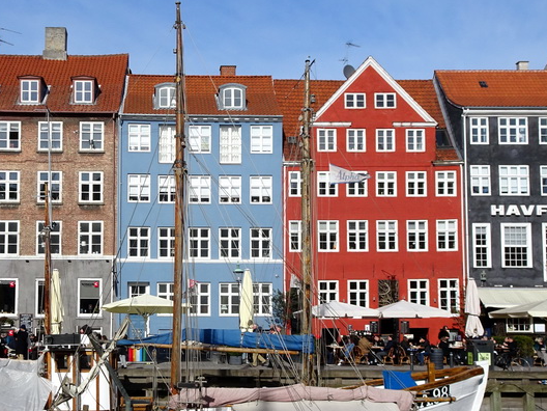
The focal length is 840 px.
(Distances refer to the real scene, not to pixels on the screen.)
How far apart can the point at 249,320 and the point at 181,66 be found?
40.4ft

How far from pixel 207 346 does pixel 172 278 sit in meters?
13.4

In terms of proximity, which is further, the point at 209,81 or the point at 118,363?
the point at 209,81

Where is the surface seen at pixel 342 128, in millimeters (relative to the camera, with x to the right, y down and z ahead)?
(3504, -3969, 44627)

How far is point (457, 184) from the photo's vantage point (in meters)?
44.7

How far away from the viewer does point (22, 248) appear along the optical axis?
4084cm

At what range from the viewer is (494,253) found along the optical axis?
44.1 meters

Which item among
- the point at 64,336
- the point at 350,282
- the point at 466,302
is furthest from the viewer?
the point at 350,282

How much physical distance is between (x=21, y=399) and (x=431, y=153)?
1076 inches

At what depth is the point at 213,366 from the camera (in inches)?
1172

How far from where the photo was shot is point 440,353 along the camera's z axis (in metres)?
31.0

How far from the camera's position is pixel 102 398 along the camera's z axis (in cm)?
2490

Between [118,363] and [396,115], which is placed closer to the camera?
[118,363]

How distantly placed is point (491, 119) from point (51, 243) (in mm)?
23410

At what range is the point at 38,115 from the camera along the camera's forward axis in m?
42.2

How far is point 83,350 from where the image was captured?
2538 cm

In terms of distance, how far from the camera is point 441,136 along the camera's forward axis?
46.5 m

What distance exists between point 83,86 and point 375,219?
54.6ft

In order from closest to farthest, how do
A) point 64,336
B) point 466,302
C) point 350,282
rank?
point 64,336 < point 466,302 < point 350,282

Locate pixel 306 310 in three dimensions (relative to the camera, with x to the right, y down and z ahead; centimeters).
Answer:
(102, 332, 2665)

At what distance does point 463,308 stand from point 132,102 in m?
19.8

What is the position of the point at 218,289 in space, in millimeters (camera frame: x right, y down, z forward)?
(-2788, 4201, 42221)
